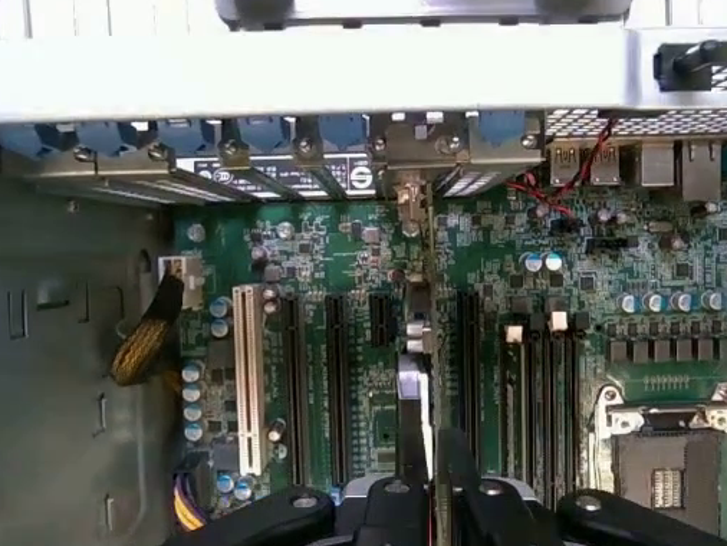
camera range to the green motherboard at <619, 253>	0.260 m
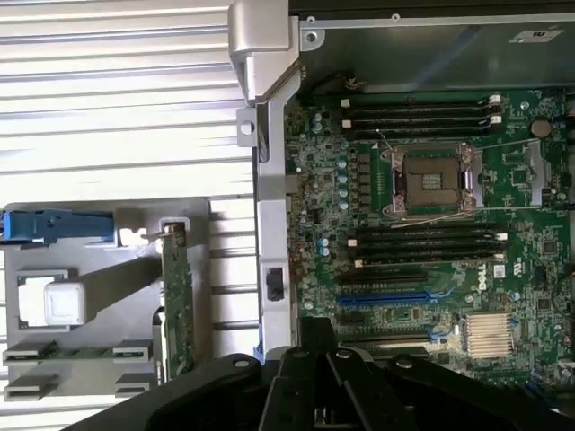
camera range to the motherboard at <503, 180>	0.357 m
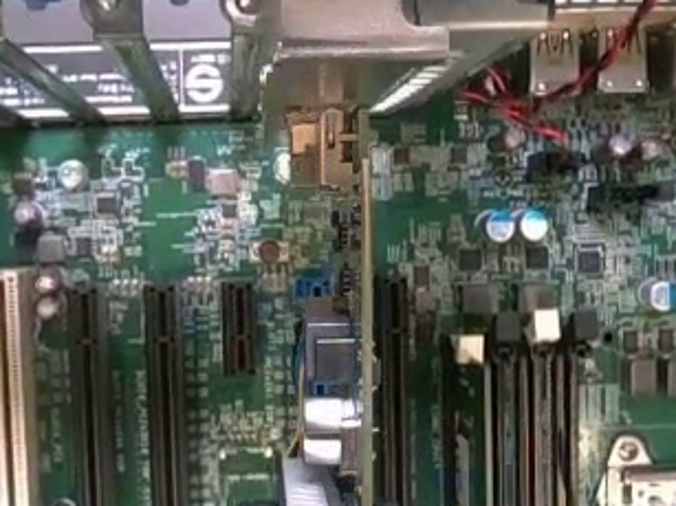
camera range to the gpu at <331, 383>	0.145 m
